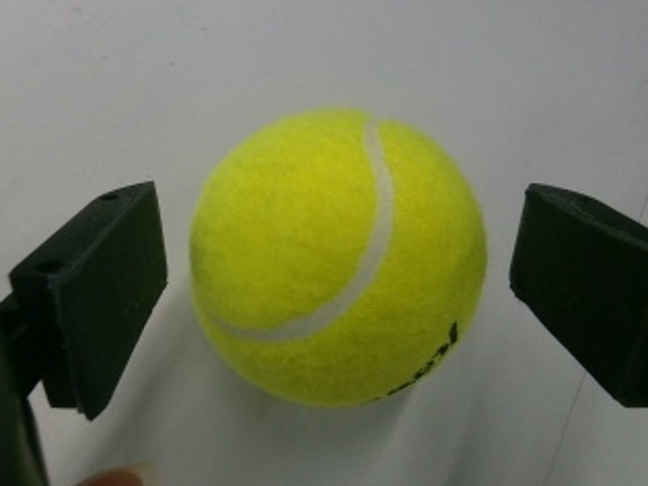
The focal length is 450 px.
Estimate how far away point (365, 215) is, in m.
0.075
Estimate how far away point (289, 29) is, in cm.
17.1
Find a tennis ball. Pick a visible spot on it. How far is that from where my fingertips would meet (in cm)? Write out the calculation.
Where the fingertips would meet: at (330, 227), depth ≈ 10.8 cm
Tennis ball: at (338, 237), depth ≈ 7.5 cm
Ahead = object depth - fingertip depth = 7.5 - 10.8 = -3.3 cm
Right of the fingertips ≈ 0.0 cm
Down from the fingertips ≈ 0.3 cm
Distance = √(ahead² + right² + down²) = √((-3.3)² + 0.0² + 0.3²) = 3.3 cm
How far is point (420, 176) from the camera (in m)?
0.080
